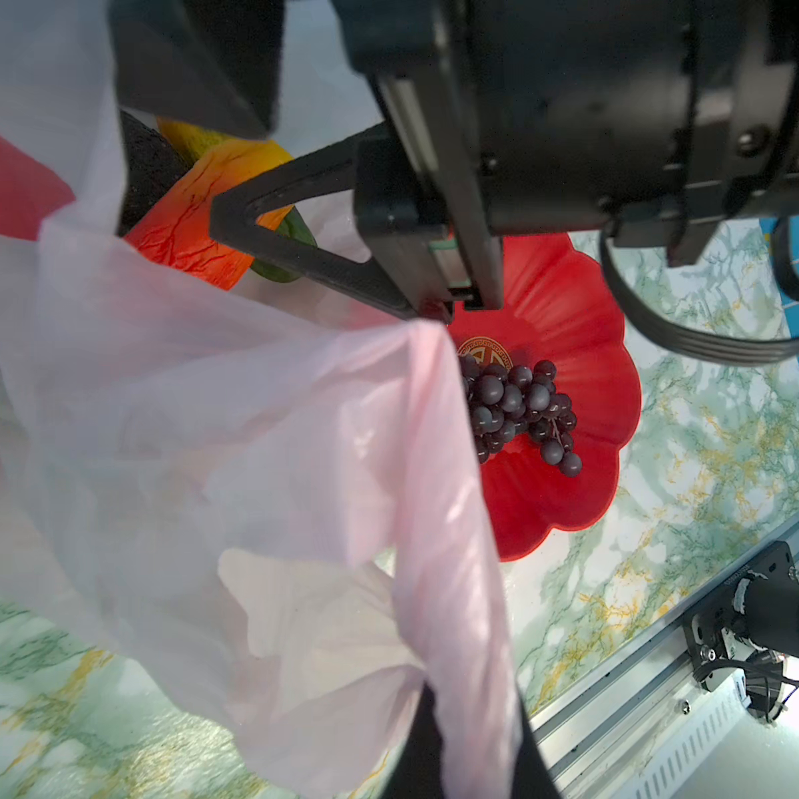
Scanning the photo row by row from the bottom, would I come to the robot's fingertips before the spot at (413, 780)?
no
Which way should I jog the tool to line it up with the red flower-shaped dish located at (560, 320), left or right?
right
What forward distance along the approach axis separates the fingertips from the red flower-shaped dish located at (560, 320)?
318 millimeters
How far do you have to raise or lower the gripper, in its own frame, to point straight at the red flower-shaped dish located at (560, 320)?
52 millimeters down
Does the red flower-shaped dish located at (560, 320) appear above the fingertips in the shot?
yes
